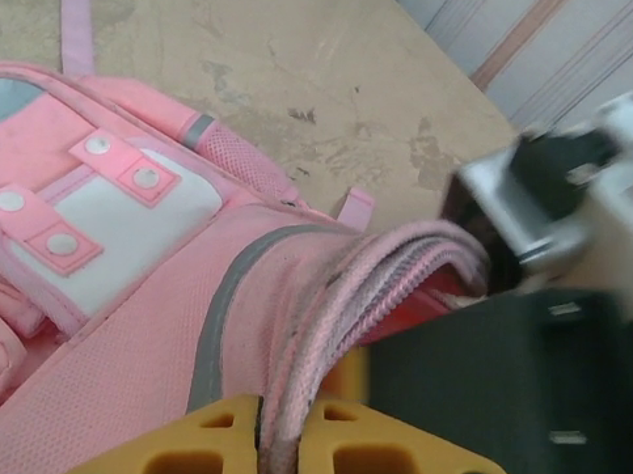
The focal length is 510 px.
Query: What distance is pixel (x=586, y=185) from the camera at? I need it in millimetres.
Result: 147 mm
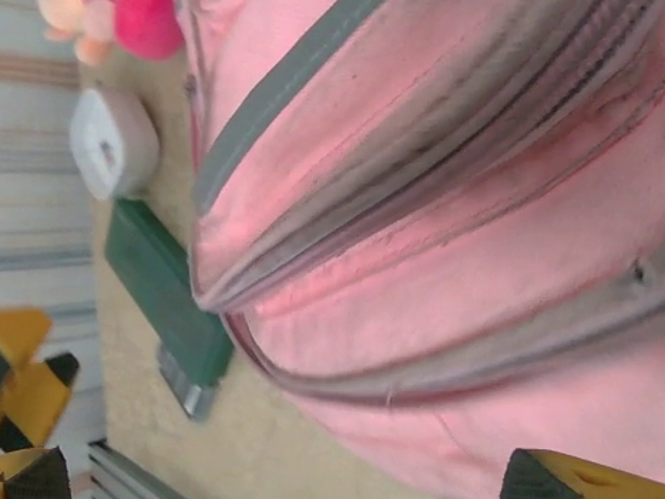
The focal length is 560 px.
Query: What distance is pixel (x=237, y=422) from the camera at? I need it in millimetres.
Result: 448 mm
